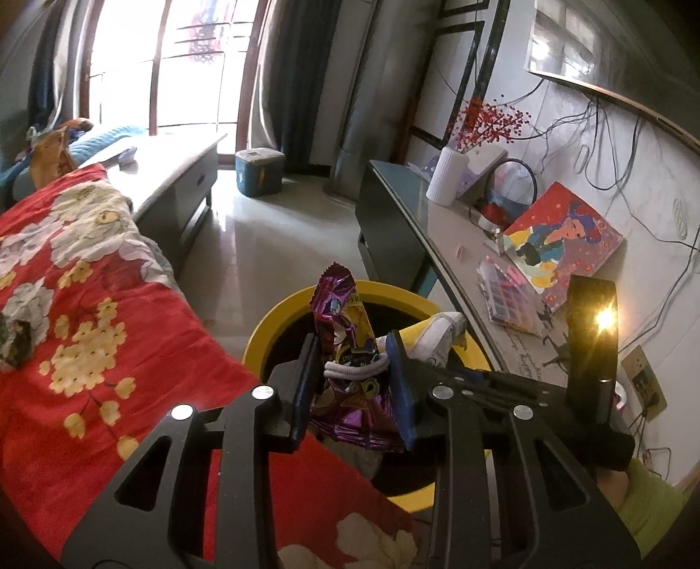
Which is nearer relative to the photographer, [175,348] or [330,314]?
[330,314]

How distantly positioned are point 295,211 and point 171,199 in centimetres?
81.8

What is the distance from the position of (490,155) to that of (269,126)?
133.5 cm

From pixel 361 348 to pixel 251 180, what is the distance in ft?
5.21

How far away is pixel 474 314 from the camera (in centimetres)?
47.2

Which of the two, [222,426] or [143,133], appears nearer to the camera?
[222,426]

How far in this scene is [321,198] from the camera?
5.496ft

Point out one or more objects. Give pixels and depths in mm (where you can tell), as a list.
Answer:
- long desk (446,228): 726 mm
- yellow-rimmed trash bin (280,315): 276 mm
- red floral quilt (88,307)
- bead box (508,298): 491 mm
- teal box (258,171): 1423 mm
- painting (565,241): 549 mm

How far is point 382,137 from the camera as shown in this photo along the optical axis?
1.49 m

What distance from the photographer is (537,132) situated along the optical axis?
61.9 centimetres

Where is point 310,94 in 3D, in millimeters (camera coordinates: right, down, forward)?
(-256, -1200, 1446)

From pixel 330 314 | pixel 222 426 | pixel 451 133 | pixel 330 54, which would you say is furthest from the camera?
pixel 330 54

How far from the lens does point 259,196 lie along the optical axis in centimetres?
153.5

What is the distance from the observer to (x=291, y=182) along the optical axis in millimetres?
1782

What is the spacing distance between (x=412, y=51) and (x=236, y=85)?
1.29 metres

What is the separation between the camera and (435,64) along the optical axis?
1203mm

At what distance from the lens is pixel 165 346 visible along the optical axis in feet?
0.49

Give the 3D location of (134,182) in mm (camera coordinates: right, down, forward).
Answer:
(-692, -311, 622)
